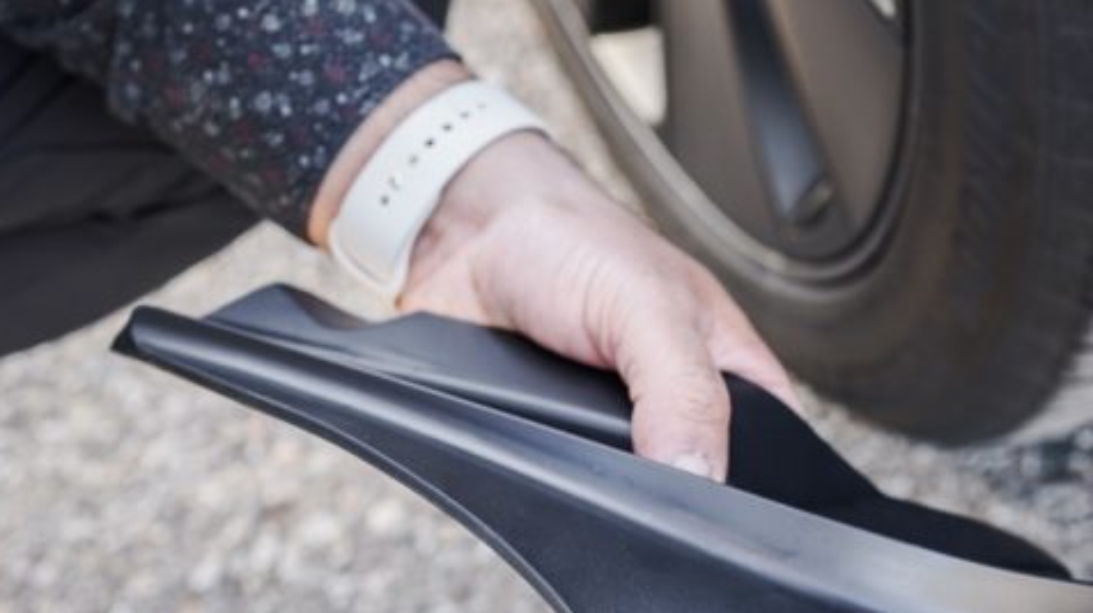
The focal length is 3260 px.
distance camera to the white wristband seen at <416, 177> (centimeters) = 87.2
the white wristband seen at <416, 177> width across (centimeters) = 2.1
